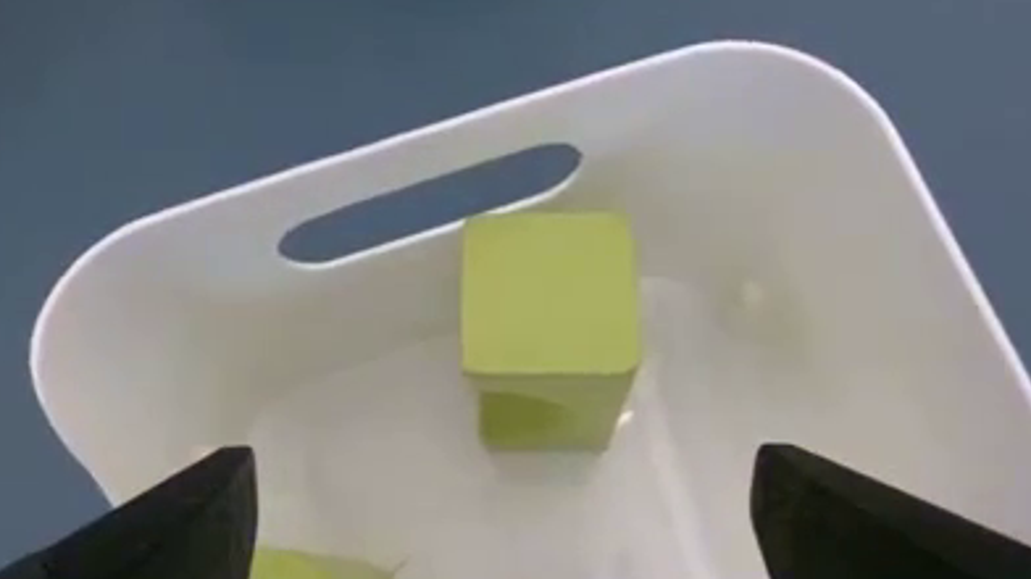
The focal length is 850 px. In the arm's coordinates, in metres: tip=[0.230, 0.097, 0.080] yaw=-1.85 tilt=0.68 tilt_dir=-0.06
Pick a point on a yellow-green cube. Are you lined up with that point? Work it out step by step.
Yellow-green cube: at (551, 325)
Going straight down, the gripper lands at: (536, 527)
Offset right in the picture ~ 0.007 m
Offset up in the picture ~ 0.028 m
Picture right, in the arm's axes = (cos(yaw), sin(yaw)) = (cos(-1.85), sin(-1.85)) = (-0.276, -0.961)
Picture up, in the arm's axes = (-sin(yaw), cos(yaw)) = (0.961, -0.276)
Move = offset right * picture right + offset up * picture up = 0.007 * (-0.276, -0.961) + 0.028 * (0.961, -0.276) = (0.025, -0.014) m
New position = tip + move = (0.230, 0.097) + (0.025, -0.014) = (0.255, 0.083) m
Length of the move = sqrt(0.025**2 + (-0.014)**2) = 0.029 m
Lined up (within 0.02 m)? 0.029 >= 0.02, so no
